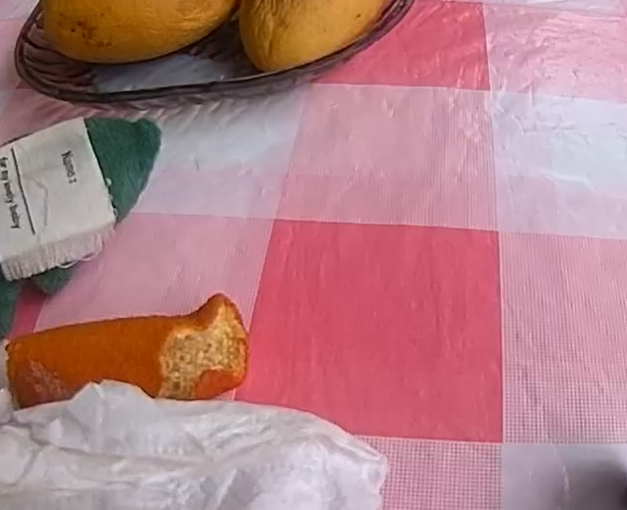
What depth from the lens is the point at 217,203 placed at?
0.155 meters

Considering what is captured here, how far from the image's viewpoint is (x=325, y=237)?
0.145m

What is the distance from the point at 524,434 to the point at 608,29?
0.157m

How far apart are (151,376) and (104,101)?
0.102 metres

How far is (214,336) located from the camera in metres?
0.117

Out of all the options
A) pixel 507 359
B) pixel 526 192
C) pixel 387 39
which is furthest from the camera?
pixel 387 39

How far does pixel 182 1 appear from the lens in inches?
6.92

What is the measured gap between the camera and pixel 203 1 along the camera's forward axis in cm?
17.9

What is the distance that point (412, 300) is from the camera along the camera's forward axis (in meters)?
0.132

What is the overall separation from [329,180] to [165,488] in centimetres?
8.9

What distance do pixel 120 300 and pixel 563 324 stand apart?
10.3cm

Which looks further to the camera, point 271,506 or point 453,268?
point 453,268

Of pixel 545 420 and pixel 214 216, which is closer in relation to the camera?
pixel 545 420

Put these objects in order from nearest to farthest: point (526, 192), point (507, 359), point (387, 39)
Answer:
point (507, 359)
point (526, 192)
point (387, 39)

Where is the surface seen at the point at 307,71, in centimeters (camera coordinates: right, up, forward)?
(-0.2, 5.1, 16.3)

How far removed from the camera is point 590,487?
0.332 feet

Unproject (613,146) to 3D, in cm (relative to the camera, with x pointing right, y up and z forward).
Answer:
(8.4, 3.2, 15.4)

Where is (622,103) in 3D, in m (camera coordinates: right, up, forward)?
(0.094, 0.048, 0.165)

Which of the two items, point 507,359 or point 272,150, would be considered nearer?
point 507,359

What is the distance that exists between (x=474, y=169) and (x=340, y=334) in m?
0.059

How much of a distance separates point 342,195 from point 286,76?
0.129 feet

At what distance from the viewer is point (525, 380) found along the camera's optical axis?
11.7 cm

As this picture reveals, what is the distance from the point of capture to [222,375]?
0.387ft
